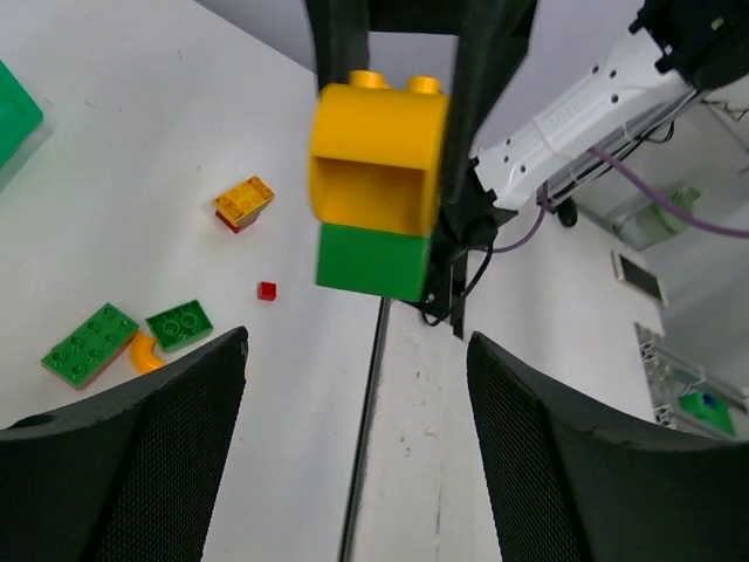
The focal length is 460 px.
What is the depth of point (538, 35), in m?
0.658
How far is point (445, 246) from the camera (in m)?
0.574
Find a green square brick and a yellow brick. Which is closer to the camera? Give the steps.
Green square brick: pixel (183, 324), depth ≈ 39.6 cm
Yellow brick: pixel (248, 196), depth ≈ 47.6 cm
Compare the depths: 39.6 < 47.6
Answer: green square brick
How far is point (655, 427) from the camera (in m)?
0.074
